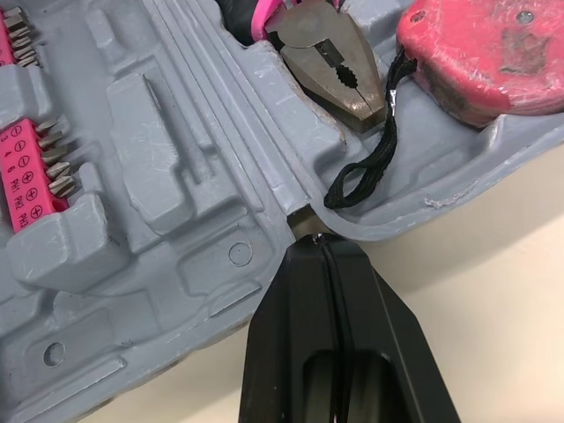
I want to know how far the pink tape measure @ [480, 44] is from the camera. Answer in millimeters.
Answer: Estimated at 106 mm.
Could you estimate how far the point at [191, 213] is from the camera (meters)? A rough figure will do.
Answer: About 0.11 m.
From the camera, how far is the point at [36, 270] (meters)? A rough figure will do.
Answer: Roughly 0.11 m from the viewpoint.
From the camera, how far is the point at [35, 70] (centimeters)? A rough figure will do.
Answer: 14 cm or so.
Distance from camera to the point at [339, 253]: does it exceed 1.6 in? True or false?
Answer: True.
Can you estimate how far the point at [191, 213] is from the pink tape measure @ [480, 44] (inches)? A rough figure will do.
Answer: Roughly 4 in.
